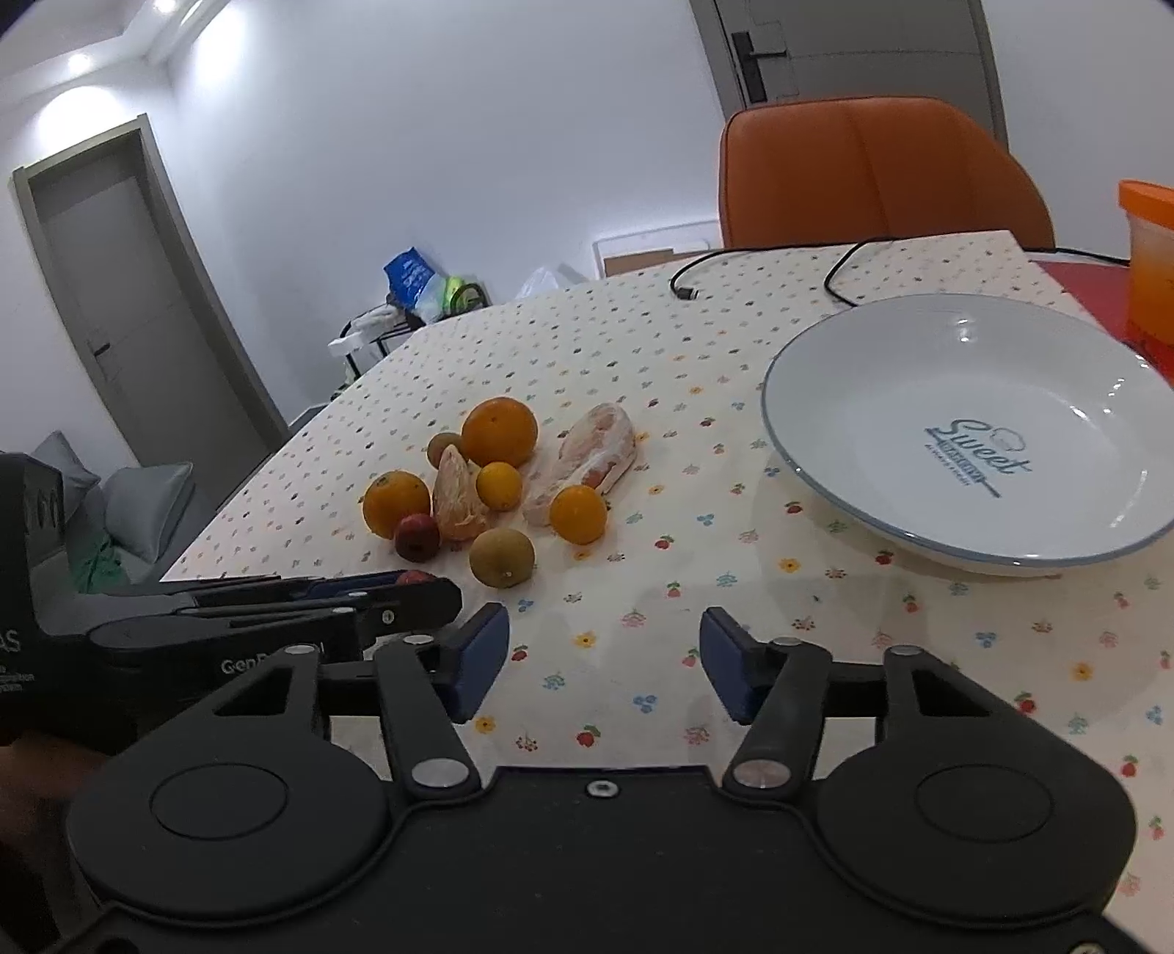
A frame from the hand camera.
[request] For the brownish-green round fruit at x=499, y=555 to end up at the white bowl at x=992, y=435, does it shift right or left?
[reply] right
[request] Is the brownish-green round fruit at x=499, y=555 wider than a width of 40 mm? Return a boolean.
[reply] false
